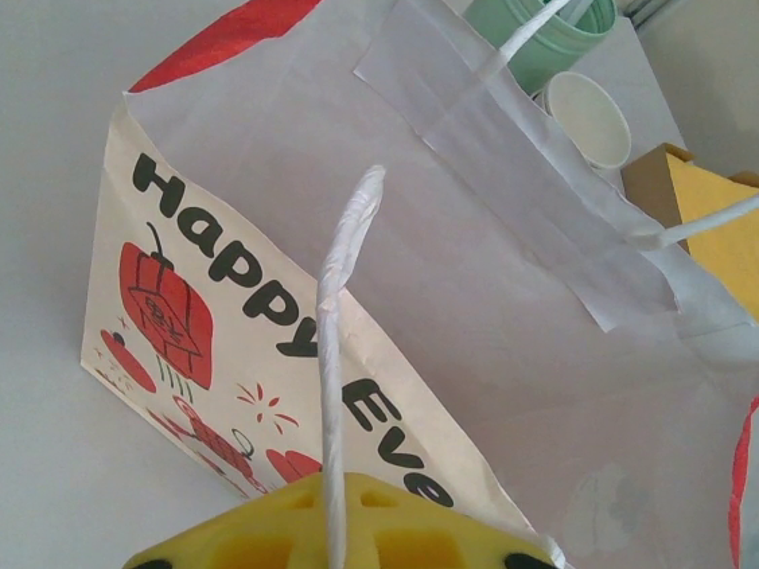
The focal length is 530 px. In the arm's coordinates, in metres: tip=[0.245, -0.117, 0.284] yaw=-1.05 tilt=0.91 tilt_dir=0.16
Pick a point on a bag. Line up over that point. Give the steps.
Bag: at (236, 292)
Going straight down, the gripper lands at: (159, 514)
Gap right in the image ~ -0.014 m, after correcting for the viewing angle (in raw pixels, the point is right of the landing spot)
Gap up in the image ~ 0.051 m
Image right, in the arm's axes = (cos(yaw), sin(yaw)) = (cos(-1.05), sin(-1.05)) = (0.498, -0.867)
Image up, in the arm's axes = (-sin(yaw), cos(yaw)) = (0.867, 0.498)
Move = gap right * image right + gap up * image up = -0.014 * (0.498, -0.867) + 0.051 * (0.867, 0.498) = (0.037, 0.038) m
New position = tip + move = (0.245, -0.117) + (0.037, 0.038) = (0.282, -0.079) m
Distance to move = sqrt(0.037**2 + 0.038**2) = 0.053 m
Lined up before the move (within 0.02 m)? 0.053 >= 0.02, so no
